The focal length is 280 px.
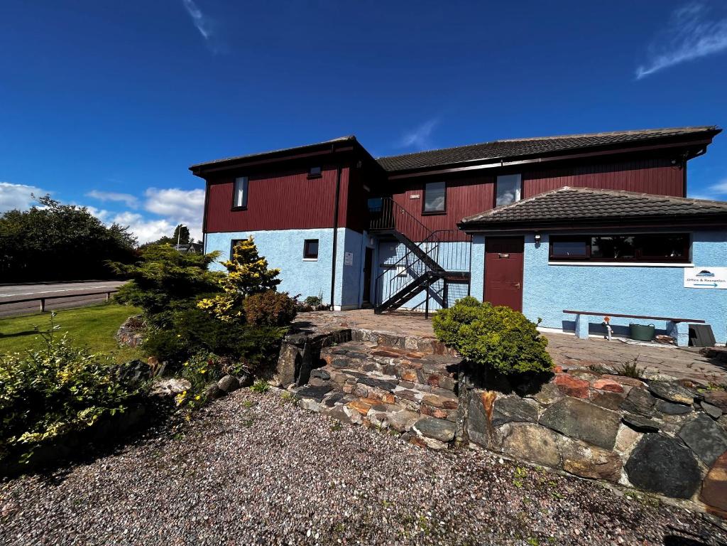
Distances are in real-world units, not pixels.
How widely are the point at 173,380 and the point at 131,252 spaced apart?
33.3 meters

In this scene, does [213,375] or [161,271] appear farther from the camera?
[161,271]

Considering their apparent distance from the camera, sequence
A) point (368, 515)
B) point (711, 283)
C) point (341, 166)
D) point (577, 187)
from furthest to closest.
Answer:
point (341, 166) → point (577, 187) → point (711, 283) → point (368, 515)

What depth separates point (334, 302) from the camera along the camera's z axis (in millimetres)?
10555

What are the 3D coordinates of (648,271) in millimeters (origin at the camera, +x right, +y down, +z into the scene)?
(6697, -42, 6672)

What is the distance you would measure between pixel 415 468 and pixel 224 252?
1243 centimetres

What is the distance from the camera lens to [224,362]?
201 inches

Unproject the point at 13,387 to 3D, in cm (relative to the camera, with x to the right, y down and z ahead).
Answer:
(-368, 121, 299)

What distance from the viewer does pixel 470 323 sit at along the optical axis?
3926 millimetres

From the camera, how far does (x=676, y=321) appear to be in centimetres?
607

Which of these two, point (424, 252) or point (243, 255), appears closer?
point (243, 255)

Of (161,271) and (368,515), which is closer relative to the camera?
(368,515)

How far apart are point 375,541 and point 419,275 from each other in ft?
31.1

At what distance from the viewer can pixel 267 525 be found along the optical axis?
7.97 feet

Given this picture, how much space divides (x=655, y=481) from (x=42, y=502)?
5.87 metres

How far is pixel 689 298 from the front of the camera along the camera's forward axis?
6309 millimetres

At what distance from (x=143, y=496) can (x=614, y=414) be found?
4885 millimetres

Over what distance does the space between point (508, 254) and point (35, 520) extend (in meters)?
9.21

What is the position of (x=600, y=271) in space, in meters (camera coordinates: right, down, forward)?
(5.89, -0.04, 7.05)

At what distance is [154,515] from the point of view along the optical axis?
2471 mm

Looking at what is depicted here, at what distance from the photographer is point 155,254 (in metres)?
7.19

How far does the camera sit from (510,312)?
3889 mm

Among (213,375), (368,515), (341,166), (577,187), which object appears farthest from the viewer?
(341,166)
